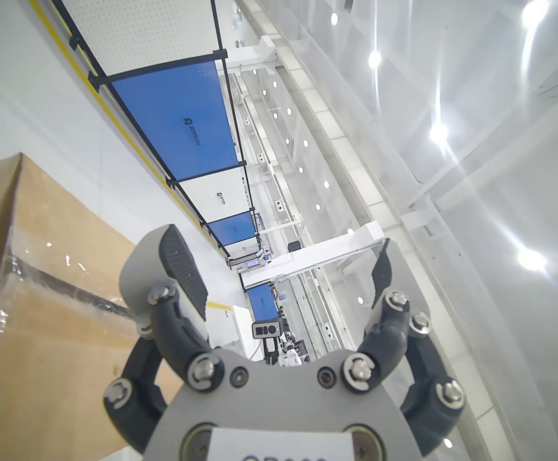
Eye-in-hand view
the surface at (168, 219) observed depth (metres)	2.6
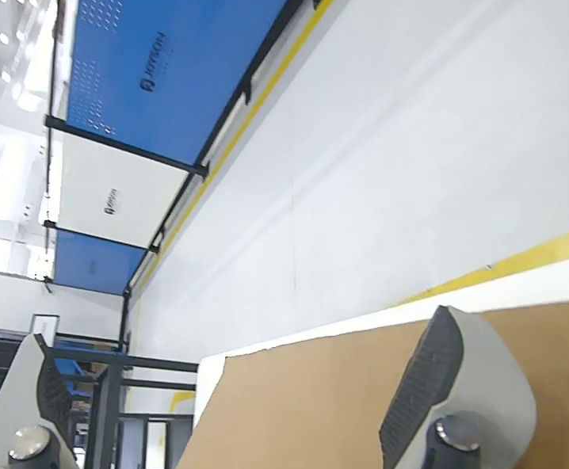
the surface at (231, 73) observed depth (metres)	2.4
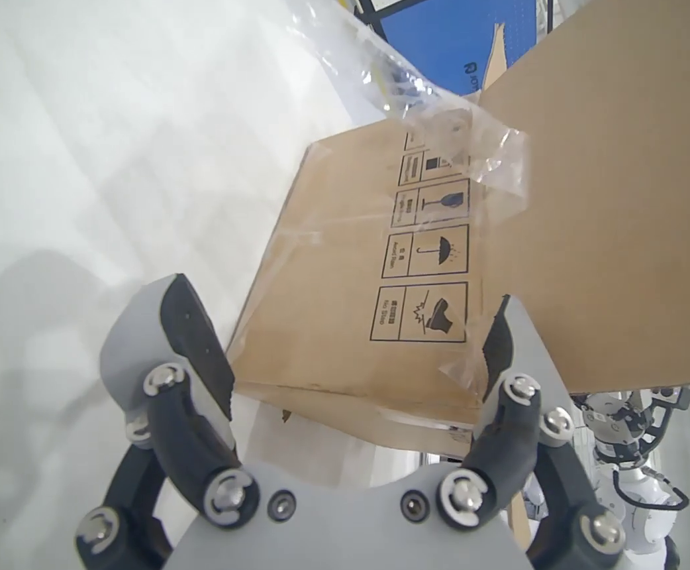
the surface at (280, 99) observed depth (metres)	0.3
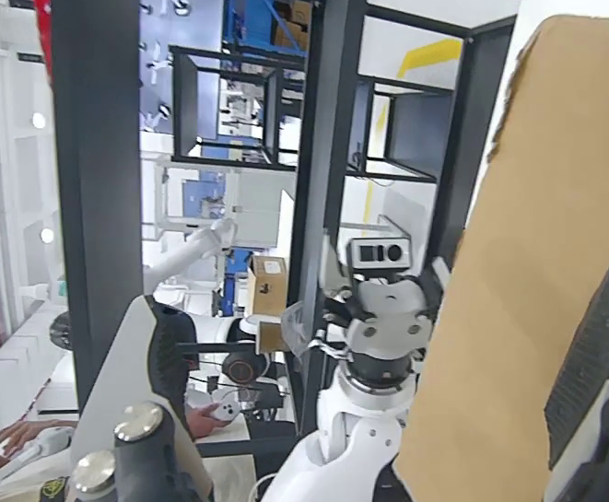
the surface at (113, 324) observed depth (metres)	0.8
